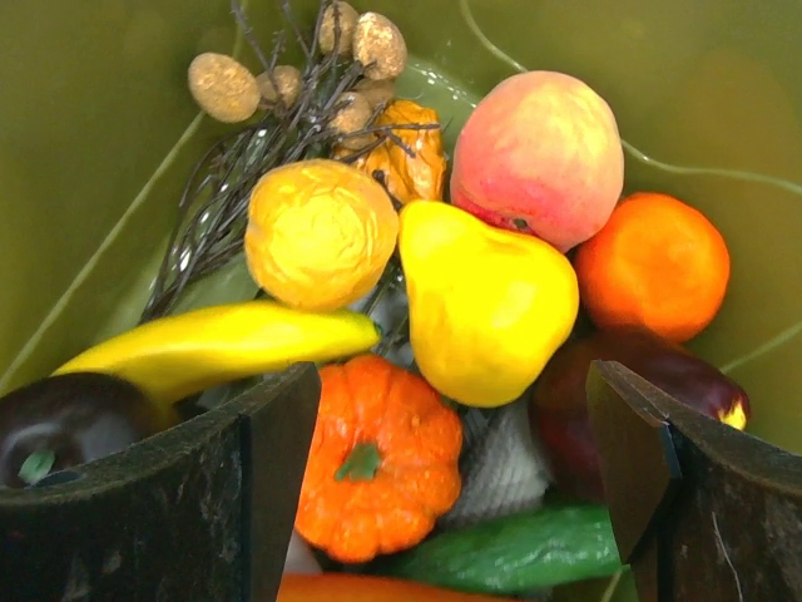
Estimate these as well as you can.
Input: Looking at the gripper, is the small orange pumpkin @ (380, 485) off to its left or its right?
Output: left
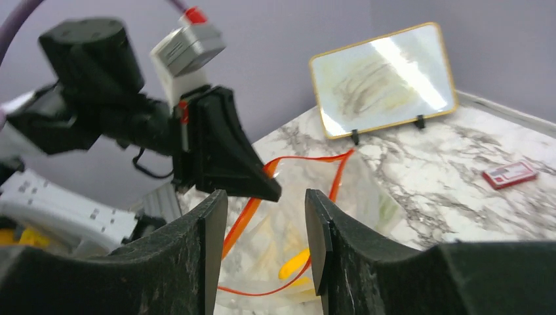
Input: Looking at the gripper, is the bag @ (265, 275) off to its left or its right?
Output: left
